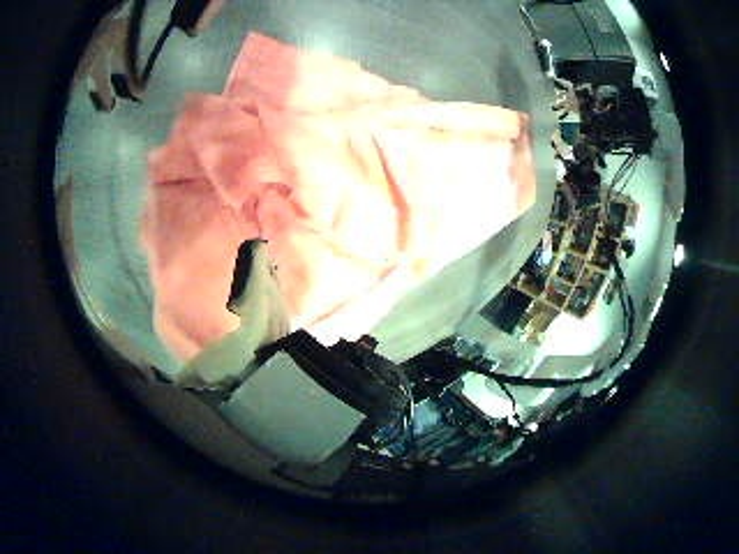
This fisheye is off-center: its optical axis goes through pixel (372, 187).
the spot at (x=463, y=328) distance from viewpoint: 40.4 centimetres.
distance the spot at (x=504, y=84) to the spot at (x=481, y=77): 9.0 centimetres.
depth reading for the spot at (x=481, y=77): 21.6 centimetres.
distance between the spot at (x=479, y=70) and the spot at (x=379, y=40): 17.6 centimetres.
the spot at (x=479, y=70) camera depth: 21.3 centimetres.
the spot at (x=384, y=47) ↔ the spot at (x=463, y=328) distance: 69.5 centimetres.
nearer item, the spot at (x=379, y=40) vs the spot at (x=502, y=285): The spot at (x=379, y=40).
